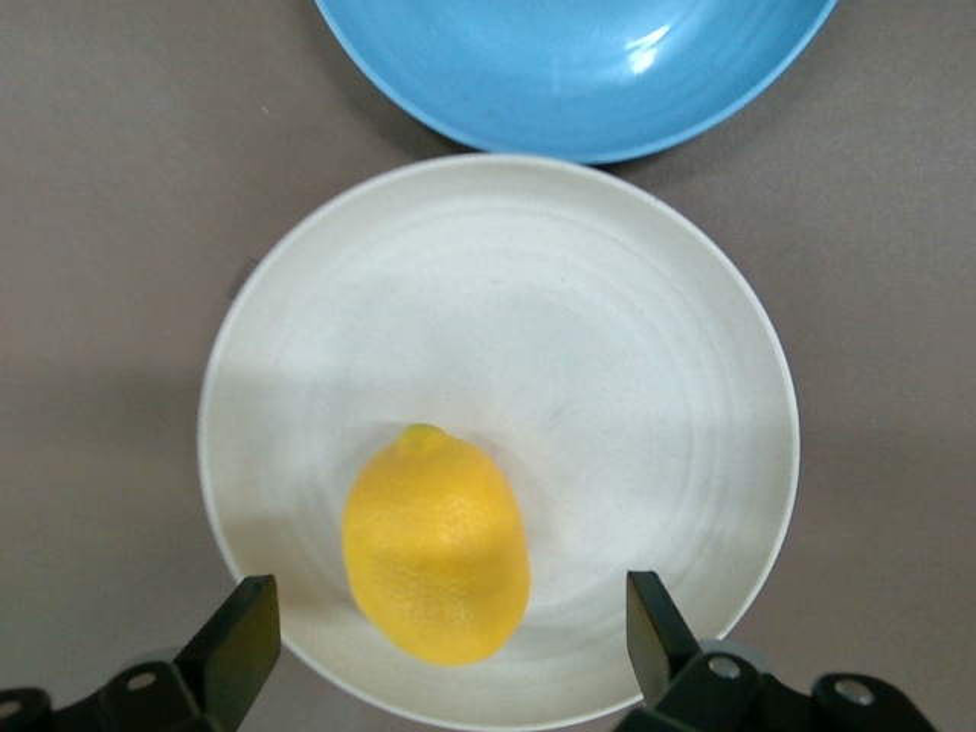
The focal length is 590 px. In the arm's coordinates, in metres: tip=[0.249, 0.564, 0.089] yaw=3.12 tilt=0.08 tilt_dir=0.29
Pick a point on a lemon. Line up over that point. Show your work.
Lemon: pixel (438, 546)
Going straight down, the gripper lands at: (461, 552)
Error right in the image ≈ -0.007 m
Error up in the image ≈ 0.002 m
Image right, in the arm's axes = (cos(yaw), sin(yaw)) = (cos(3.12), sin(3.12)) = (-1.000, 0.022)
Image up, in the arm's axes = (-sin(yaw), cos(yaw)) = (-0.022, -1.000)
Move = error right * image right + error up * image up = -0.007 * (-1.000, 0.022) + 0.002 * (-0.022, -1.000) = (0.007, -0.002) m
Goal = tip + move = (0.249, 0.564) + (0.007, -0.002) = (0.256, 0.562) m
Length of the move = sqrt(0.007^2 + (-0.002)^2) = 0.007 m
Already lined up (within 0.02 m)? 0.007 < 0.02, so yes
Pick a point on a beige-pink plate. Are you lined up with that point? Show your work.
Beige-pink plate: pixel (610, 366)
Going straight down, the gripper lands at: (461, 552)
Error right in the image ≈ 0.052 m
Error up in the image ≈ 0.050 m
Image right, in the arm's axes = (cos(yaw), sin(yaw)) = (cos(3.12), sin(3.12)) = (-1.000, 0.022)
Image up, in the arm's axes = (-sin(yaw), cos(yaw)) = (-0.022, -1.000)
Move = error right * image right + error up * image up = 0.052 * (-1.000, 0.022) + 0.050 * (-0.022, -1.000) = (-0.053, -0.049) m
Goal = tip + move = (0.249, 0.564) + (-0.053, -0.049) = (0.196, 0.515) m
Length of the move = sqrt((-0.053)^2 + (-0.049)^2) = 0.072 m
Lined up (within 0.02 m)? 0.072 >= 0.02, so no
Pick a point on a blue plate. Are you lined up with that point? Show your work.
Blue plate: pixel (581, 77)
Going straight down, the gripper lands at: (461, 552)
Error right in the image ≈ 0.041 m
Error up in the image ≈ 0.158 m
Image right, in the arm's axes = (cos(yaw), sin(yaw)) = (cos(3.12), sin(3.12)) = (-1.000, 0.022)
Image up, in the arm's axes = (-sin(yaw), cos(yaw)) = (-0.022, -1.000)
Move = error right * image right + error up * image up = 0.041 * (-1.000, 0.022) + 0.158 * (-0.022, -1.000) = (-0.044, -0.157) m
Goal = tip + move = (0.249, 0.564) + (-0.044, -0.157) = (0.205, 0.407) m
Length of the move = sqrt((-0.044)^2 + (-0.157)^2) = 0.163 m
Lined up (within 0.02 m)? 0.163 >= 0.02, so no
